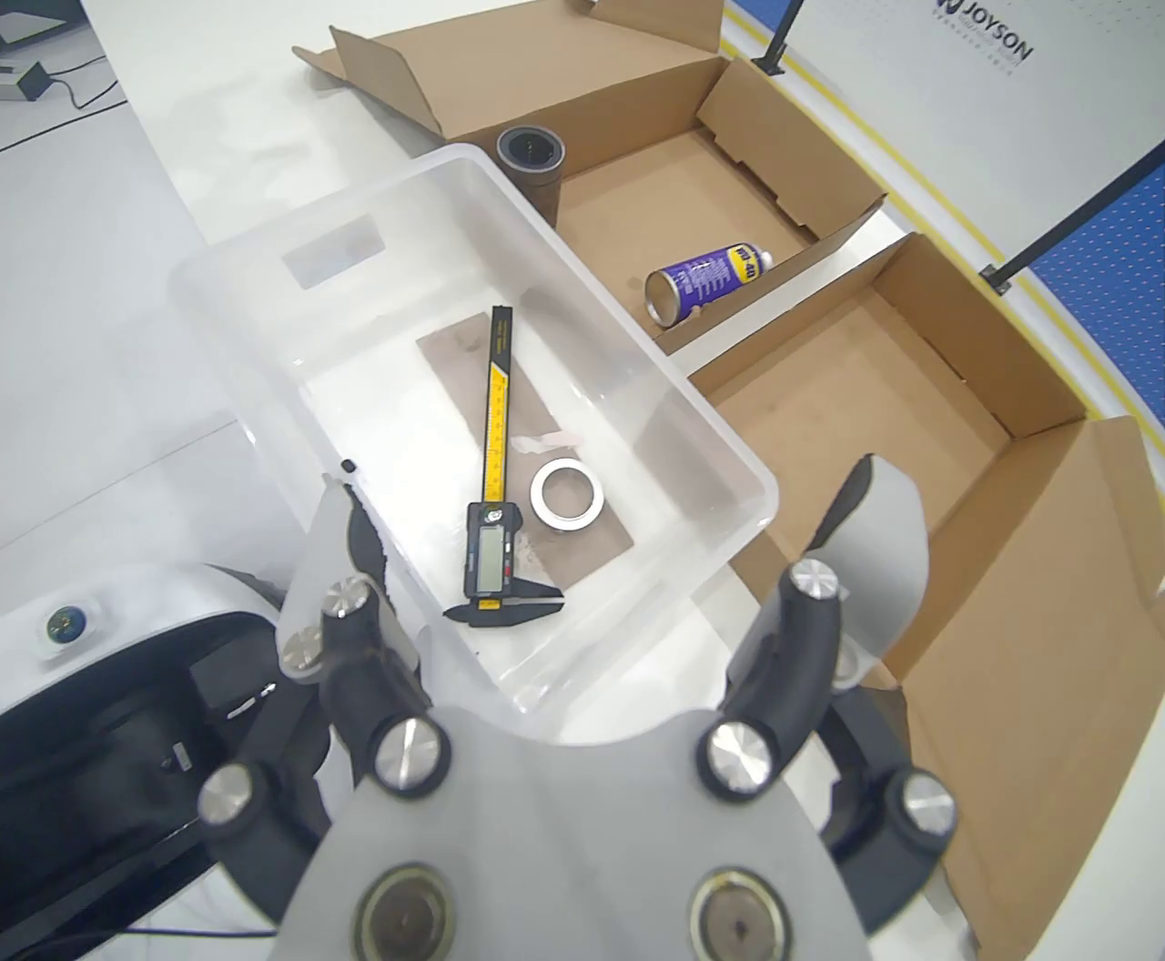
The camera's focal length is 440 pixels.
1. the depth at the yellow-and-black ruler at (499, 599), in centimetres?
about 26.9 cm
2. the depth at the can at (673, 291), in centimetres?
about 32.9 cm
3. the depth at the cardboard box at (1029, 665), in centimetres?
about 27.6 cm
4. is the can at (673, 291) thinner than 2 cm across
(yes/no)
no
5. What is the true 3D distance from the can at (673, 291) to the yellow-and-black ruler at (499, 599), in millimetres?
about 253 mm
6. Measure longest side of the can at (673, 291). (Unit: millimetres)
about 100 mm
